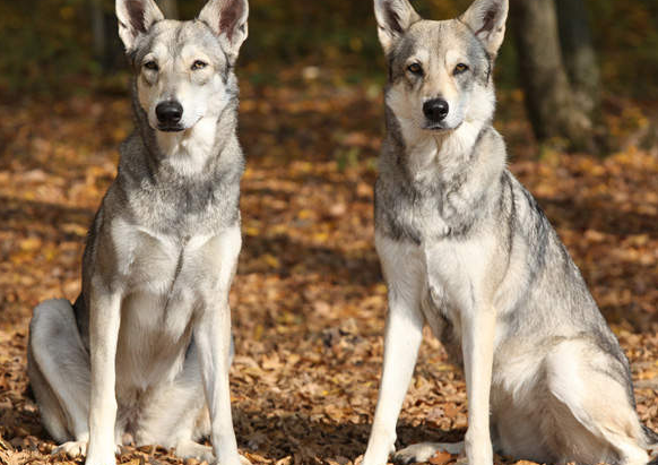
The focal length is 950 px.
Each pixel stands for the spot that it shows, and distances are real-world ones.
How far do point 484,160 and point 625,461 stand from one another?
1.87 m

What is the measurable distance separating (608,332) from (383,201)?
1672 millimetres

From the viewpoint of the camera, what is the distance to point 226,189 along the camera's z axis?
17.2 feet

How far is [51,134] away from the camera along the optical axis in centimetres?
1476

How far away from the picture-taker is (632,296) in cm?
913

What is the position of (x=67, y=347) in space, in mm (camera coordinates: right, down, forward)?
(-1555, 685, 5621)

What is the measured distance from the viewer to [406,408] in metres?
6.73

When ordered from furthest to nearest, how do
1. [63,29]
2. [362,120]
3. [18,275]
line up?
[63,29], [362,120], [18,275]

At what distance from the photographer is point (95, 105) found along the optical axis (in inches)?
636

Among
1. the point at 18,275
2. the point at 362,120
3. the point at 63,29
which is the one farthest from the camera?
the point at 63,29

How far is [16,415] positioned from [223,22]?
280 centimetres

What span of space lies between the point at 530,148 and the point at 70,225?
661 cm

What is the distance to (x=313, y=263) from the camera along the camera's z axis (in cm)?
1024

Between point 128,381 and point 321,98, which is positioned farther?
point 321,98

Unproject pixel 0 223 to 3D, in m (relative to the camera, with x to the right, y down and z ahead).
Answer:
(-3.75, -0.10, 10.82)

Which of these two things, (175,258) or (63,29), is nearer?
(175,258)

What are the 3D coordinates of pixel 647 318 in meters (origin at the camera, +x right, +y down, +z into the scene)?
(2.87, 0.78, 8.58)

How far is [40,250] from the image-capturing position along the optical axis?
33.1ft

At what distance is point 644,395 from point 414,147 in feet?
9.13

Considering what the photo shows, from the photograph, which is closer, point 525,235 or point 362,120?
point 525,235

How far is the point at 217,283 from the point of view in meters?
5.17

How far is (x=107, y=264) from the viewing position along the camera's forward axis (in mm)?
5098

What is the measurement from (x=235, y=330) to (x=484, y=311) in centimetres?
376
